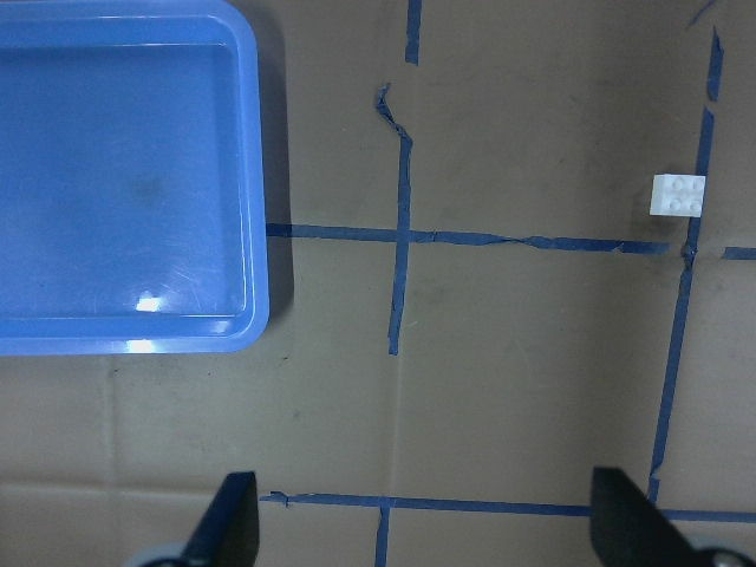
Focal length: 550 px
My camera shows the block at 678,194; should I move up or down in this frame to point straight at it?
Up.
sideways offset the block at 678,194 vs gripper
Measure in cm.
Right 21.9 cm.
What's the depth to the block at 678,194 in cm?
42.3 cm.
